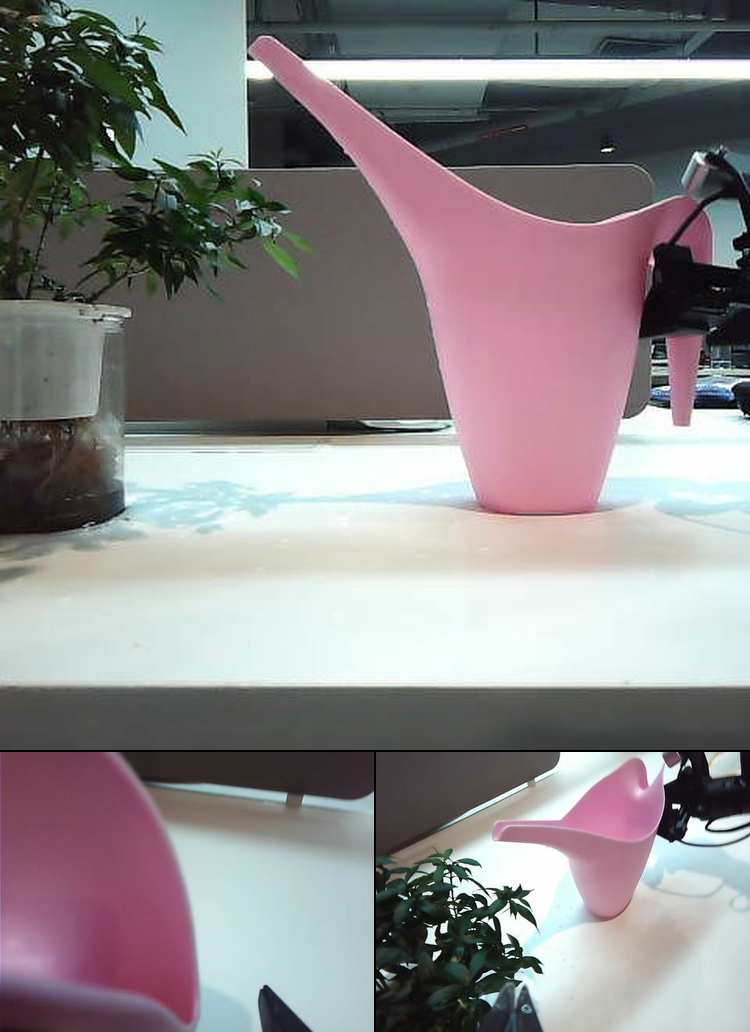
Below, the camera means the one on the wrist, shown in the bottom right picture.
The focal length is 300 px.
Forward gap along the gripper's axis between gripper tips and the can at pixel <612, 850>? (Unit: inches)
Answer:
11.1 in from the fingertips.
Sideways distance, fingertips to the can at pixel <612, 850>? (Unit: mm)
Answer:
About 91 mm right, I think.
